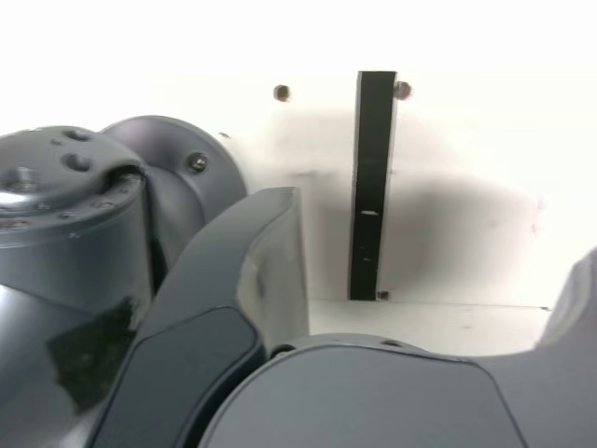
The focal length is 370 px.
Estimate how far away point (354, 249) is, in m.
0.24
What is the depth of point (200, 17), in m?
0.18
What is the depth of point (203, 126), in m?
0.21
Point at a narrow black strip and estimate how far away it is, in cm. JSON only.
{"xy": [374, 188], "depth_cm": 21.8}
